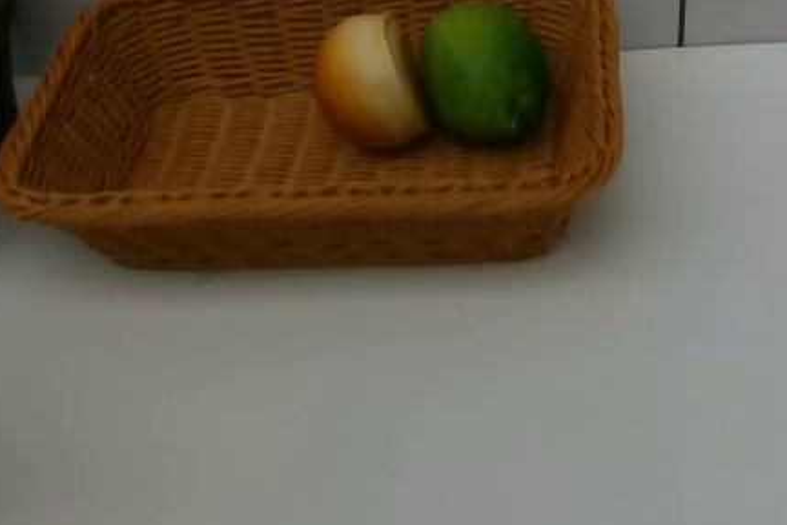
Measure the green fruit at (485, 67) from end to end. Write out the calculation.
Actual size ≈ 6.7 cm
Endpoints: (485, 2), (485, 143)
Size in pixels = 143 − 2 = 141 px
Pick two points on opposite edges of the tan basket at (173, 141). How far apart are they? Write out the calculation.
Actual size ≈ 27.7 cm
Endpoints: (7, 139), (620, 110)
Size in pixels = √((620 − 7)² + (139 − 110)²) = 614 px
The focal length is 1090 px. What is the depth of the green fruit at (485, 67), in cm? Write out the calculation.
Depth = focal length × actual size / size in pixels = 1090 × 6.7 / 141 = 51.8 cm
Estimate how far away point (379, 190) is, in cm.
46.5
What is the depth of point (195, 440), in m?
0.454
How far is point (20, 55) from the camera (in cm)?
64.4
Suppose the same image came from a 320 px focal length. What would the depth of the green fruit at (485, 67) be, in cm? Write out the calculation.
Depth = focal length × actual size / size in pixels = 320 × 6.7 / 141 = 15.2 cm
